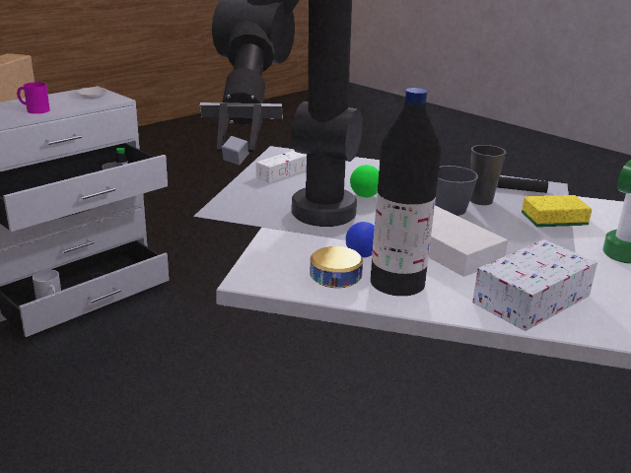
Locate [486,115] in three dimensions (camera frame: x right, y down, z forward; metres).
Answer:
(1.228, -0.867, 4.977)

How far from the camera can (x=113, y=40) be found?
13.743ft

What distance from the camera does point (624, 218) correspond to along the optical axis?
1.189 metres

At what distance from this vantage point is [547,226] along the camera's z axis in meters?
1.323

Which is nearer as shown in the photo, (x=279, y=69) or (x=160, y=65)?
(x=160, y=65)

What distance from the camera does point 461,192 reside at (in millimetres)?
1324

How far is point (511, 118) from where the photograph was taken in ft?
15.900

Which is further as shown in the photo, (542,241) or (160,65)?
(160,65)

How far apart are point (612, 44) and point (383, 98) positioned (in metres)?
1.731

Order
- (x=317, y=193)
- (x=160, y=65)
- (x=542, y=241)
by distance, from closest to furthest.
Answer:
(x=542, y=241), (x=317, y=193), (x=160, y=65)

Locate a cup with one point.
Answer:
(486, 171)

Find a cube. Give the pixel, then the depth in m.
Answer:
[235, 150], 0.917 m

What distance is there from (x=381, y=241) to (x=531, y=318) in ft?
0.803

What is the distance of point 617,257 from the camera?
120.0 centimetres

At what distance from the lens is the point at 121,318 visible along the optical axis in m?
2.482

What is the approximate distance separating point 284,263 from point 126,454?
102.3cm

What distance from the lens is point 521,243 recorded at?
125.4 cm

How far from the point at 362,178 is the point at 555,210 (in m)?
0.374

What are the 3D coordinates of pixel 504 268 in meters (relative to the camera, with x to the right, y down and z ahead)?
(0.282, 0.048, 1.037)
